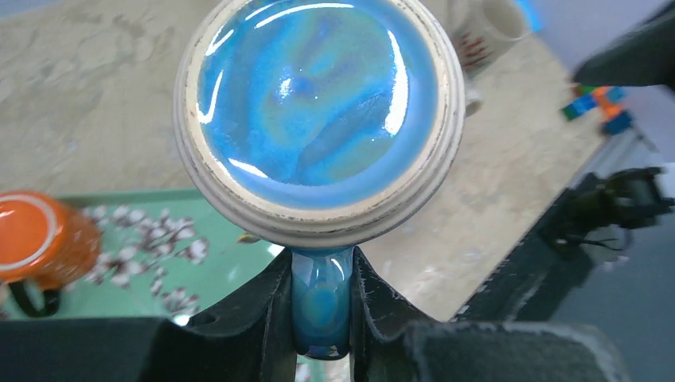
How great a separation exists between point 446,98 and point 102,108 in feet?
1.65

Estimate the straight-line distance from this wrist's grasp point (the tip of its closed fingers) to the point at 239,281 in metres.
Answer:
0.32

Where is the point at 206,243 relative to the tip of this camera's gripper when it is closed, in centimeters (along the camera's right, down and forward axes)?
(-16.3, 3.8, 28.1)

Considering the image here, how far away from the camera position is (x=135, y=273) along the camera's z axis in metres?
0.40

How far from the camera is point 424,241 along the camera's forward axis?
0.52 meters

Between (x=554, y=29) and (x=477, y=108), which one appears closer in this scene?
(x=477, y=108)

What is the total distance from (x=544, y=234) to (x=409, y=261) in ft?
0.85

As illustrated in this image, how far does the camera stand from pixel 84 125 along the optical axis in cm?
43.5

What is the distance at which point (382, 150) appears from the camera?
0.292 ft

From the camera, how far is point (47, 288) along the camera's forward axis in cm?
35.2

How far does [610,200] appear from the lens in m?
0.51

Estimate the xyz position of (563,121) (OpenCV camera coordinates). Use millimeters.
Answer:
(449, -148, 690)

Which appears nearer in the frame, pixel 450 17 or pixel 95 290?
pixel 95 290

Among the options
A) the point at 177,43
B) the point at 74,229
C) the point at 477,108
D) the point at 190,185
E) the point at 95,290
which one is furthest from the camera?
the point at 477,108

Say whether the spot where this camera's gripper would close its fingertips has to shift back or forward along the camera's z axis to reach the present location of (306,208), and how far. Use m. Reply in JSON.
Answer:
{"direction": "back", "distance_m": 0.061}

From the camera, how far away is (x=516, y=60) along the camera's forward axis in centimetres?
70.7

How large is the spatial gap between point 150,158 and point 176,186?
5.0 cm

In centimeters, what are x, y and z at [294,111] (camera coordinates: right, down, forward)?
(-1.3, -2.2, 9.1)

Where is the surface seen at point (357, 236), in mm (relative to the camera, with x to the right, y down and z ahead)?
(4, 11, 90)

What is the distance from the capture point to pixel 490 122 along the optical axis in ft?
2.08

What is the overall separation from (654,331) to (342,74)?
30.33 inches

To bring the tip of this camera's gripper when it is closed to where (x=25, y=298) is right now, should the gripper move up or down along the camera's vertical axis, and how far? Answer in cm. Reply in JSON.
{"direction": "down", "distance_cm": 7.2}

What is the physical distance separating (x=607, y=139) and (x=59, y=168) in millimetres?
949

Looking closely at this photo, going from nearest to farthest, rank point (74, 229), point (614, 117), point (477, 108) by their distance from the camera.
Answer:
point (74, 229)
point (477, 108)
point (614, 117)

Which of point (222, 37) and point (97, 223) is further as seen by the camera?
point (97, 223)

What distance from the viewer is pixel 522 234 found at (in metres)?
0.57

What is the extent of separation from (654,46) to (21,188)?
23.03 inches
